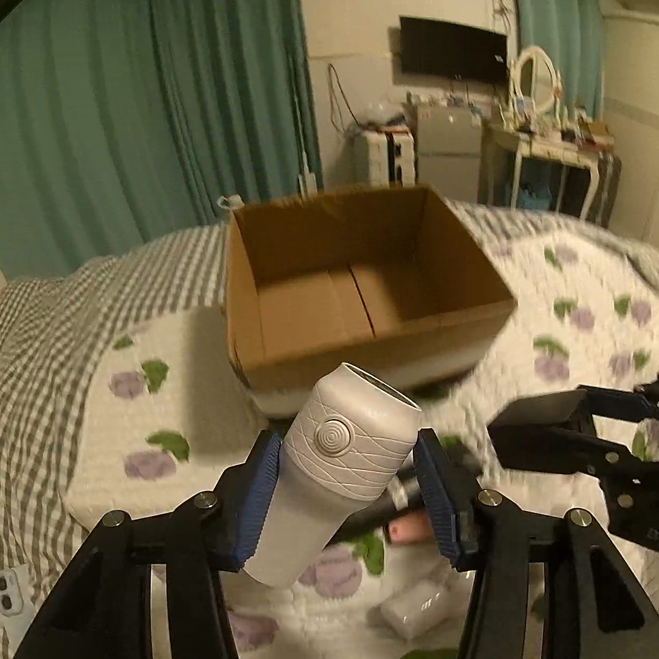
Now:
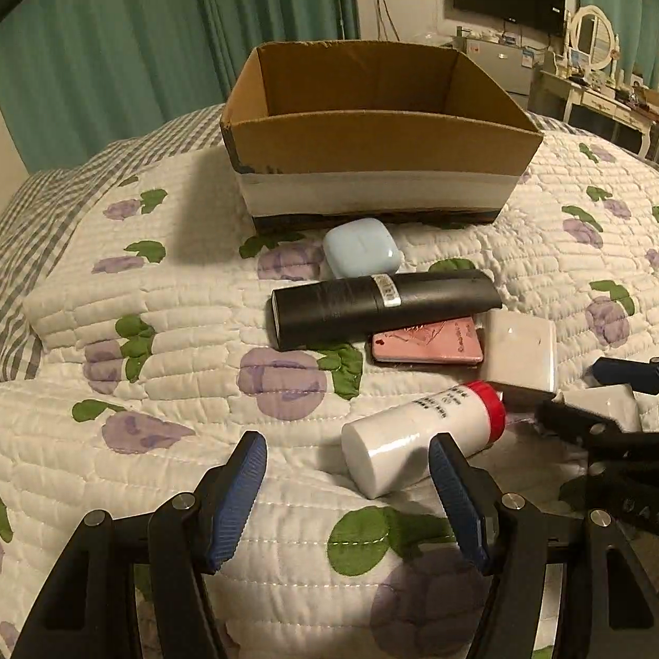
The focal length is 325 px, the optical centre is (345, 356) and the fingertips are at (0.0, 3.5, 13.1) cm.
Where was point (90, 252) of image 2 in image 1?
[112, 441]
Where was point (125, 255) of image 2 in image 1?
[151, 451]
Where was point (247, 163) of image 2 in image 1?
[256, 385]
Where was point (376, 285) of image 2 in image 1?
[389, 494]
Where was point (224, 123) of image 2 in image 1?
[232, 356]
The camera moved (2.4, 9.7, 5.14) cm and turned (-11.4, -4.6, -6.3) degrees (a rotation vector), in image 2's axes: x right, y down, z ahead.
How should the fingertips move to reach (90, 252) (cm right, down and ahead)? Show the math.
Match in image 1: (112, 441)
Lens distortion: too large to triangulate
Depth by eye ≈ 20.6 cm
Right of the camera ≈ -22.2 cm
Down from the camera ≈ -9.0 cm
Offset = (right, down, depth) - fingertips = (-22.2, -9.0, 20.6) - (0.0, 3.5, 13.1) = (-22.2, -12.5, 7.5) cm
Between the fingers? no
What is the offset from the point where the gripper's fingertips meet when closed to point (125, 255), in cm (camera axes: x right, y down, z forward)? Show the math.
Match in image 1: (151, 451)
Lens distortion: too large to triangulate
Depth by eye ≈ 21.1 cm
Right of the camera ≈ -18.0 cm
Down from the camera ≈ -8.2 cm
Offset = (right, down, depth) - fingertips = (-18.0, -8.2, 21.1) - (0.0, 3.5, 13.1) = (-18.0, -11.7, 8.0) cm
Between the fingers? no
